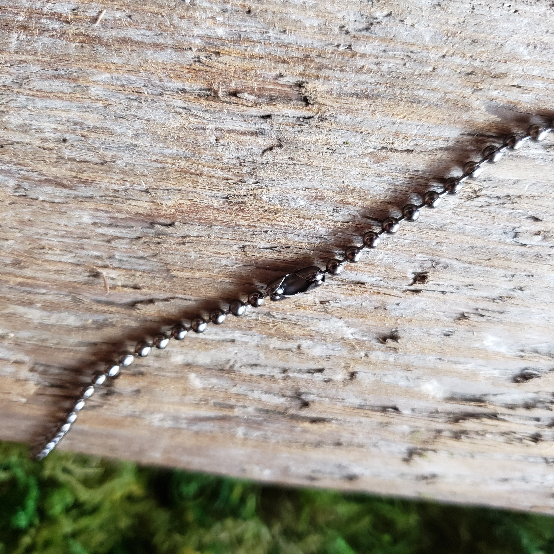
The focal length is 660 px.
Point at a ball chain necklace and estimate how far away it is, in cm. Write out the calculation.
Location: (294, 278)
Endpoints: (38, 449), (550, 127)
Apparent span = √((550 − 38)² + (449 − 127)²) = 605 px
Physical span ≈ 8.3 cm
Depth = focal length × physical span / apparent span = 660 × 8.3 / 605 = 9.1 cm
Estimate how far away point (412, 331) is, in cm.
9.7
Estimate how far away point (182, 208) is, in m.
0.088
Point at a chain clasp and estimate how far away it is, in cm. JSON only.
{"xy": [296, 283], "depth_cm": 9.0}
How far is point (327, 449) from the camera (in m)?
0.112
